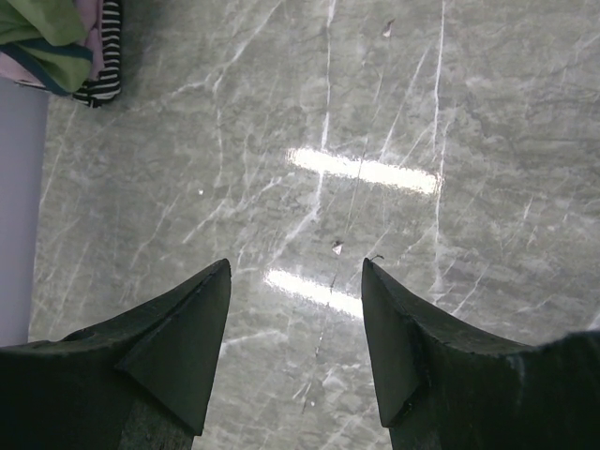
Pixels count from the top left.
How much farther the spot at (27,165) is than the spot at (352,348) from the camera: 9.4 inches.
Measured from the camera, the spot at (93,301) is 20.6 inches away.
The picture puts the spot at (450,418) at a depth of 2.4 inches.
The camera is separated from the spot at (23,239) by 24.0 inches.
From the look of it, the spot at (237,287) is 15.8 inches from the camera.
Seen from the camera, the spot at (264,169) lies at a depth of 14.9 inches.
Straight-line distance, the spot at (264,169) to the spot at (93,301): 13.5 inches.
